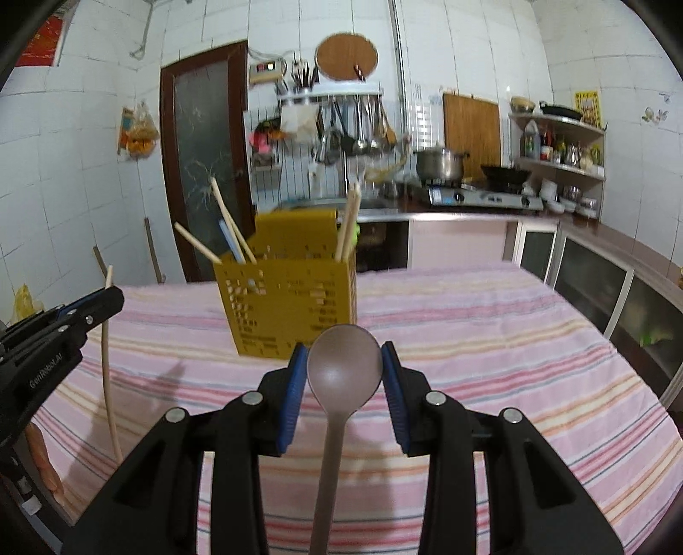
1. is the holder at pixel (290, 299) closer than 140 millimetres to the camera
nope
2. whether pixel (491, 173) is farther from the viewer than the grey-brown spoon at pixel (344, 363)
yep
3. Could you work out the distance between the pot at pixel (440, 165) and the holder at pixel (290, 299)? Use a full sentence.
distance from the pot at pixel (440, 165) to the holder at pixel (290, 299) is roughly 1129 millimetres
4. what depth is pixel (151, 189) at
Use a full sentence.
In camera coordinates, pixel (151, 189) has a depth of 1419 millimetres.
